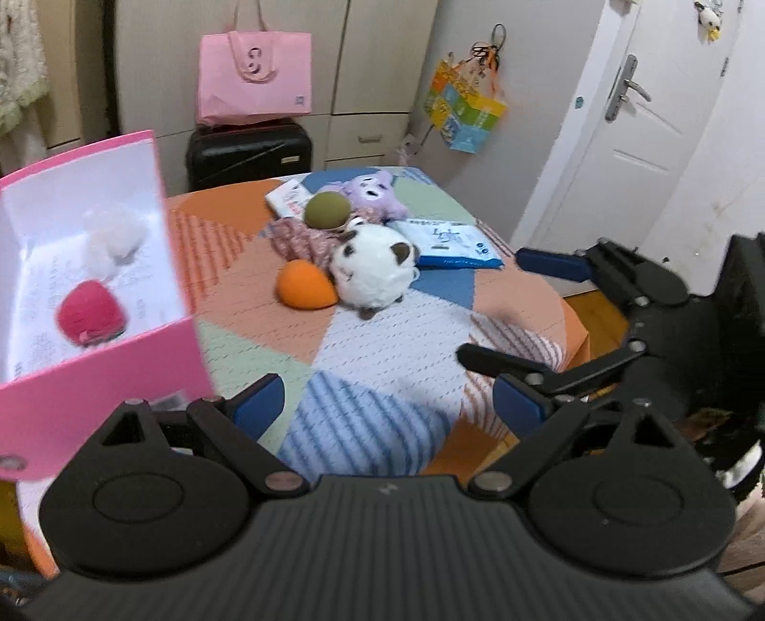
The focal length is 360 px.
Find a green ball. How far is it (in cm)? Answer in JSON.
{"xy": [326, 210], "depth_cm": 33.5}
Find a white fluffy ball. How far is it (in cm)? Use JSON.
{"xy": [115, 239], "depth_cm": 27.4}
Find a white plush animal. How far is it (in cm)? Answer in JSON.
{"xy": [373, 273], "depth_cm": 28.4}
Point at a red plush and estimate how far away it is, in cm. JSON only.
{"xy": [91, 315], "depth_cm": 20.8}
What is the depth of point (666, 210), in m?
1.26
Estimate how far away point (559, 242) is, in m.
1.12
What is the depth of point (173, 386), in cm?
16.5
